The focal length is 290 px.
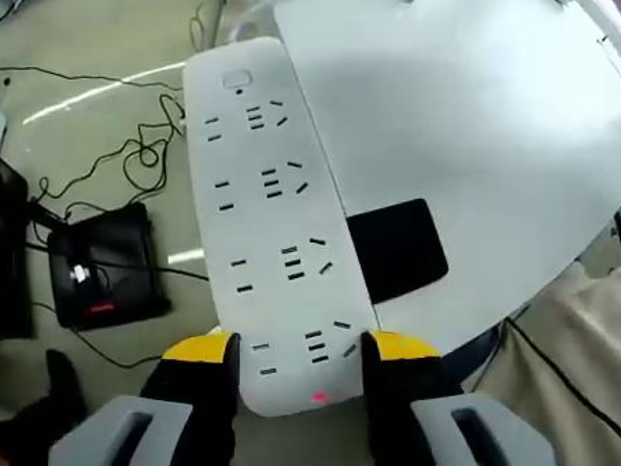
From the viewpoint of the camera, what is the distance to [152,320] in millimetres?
797

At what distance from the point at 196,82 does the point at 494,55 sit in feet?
1.043

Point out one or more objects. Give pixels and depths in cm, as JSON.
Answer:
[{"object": "black box", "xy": [107, 267], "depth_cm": 73.7}, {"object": "pale floor", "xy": [100, 48], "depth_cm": 100.2}, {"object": "white bench", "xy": [484, 103], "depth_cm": 20.5}]

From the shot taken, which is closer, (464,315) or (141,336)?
(464,315)

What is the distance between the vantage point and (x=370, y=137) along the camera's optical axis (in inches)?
6.93

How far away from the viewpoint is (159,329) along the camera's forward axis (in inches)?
31.30

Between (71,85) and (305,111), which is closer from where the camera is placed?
(305,111)

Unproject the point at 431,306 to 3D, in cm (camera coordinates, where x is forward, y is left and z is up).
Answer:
(15.5, -7.0, -4.4)

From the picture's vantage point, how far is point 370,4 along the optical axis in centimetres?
22.1

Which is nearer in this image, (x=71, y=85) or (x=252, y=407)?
(x=252, y=407)

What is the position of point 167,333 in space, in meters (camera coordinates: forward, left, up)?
(0.796, 0.443, -0.332)

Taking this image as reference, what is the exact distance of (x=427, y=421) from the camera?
5.5cm

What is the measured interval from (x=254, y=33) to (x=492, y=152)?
22.7cm

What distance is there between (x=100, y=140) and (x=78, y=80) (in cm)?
50.4

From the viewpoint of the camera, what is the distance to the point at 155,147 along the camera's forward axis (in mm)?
915

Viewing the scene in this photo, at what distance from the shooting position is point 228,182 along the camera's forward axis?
14.6 centimetres

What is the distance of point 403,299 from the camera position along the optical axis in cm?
15.4

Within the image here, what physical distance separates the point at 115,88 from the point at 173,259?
2.806 feet
